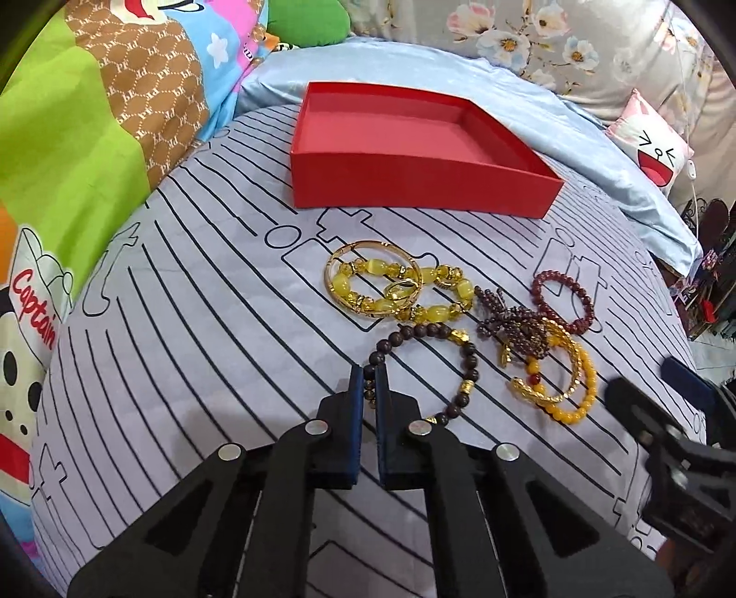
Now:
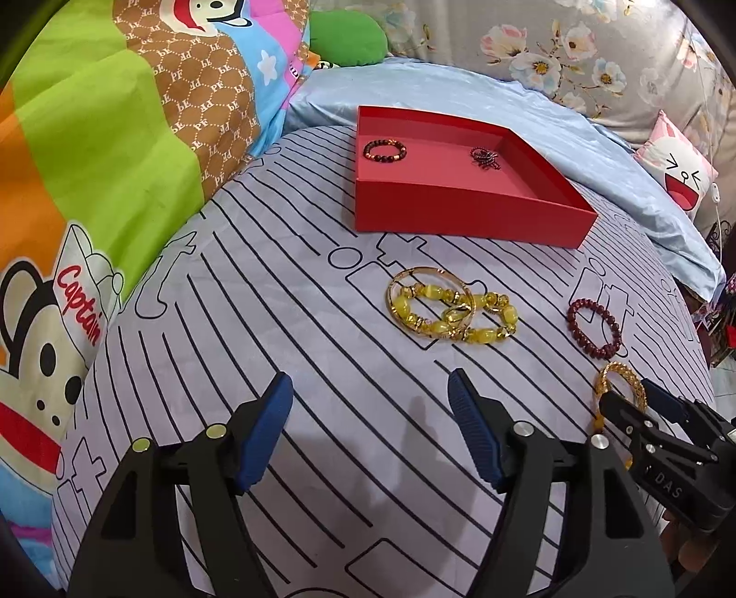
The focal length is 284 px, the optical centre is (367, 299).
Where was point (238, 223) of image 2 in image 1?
[179, 210]
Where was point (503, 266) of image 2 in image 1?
[459, 237]
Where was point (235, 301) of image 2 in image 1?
[171, 290]
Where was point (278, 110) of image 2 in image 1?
[230, 93]
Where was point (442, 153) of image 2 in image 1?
[397, 126]
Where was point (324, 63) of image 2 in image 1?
[284, 45]
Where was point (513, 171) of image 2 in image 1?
[472, 141]
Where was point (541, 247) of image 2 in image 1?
[501, 217]
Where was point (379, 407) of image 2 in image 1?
[316, 397]
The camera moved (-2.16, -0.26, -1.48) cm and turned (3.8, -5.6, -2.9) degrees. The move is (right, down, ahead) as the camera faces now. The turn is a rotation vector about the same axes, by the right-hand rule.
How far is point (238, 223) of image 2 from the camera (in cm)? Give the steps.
Match in image 1: (179, 210)
Lens distortion: too large to triangulate
Depth ~ 23.1 cm
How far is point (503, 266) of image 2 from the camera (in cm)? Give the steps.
Match in image 1: (459, 237)
Lens distortion: too large to triangulate
Depth ~ 21.7 cm
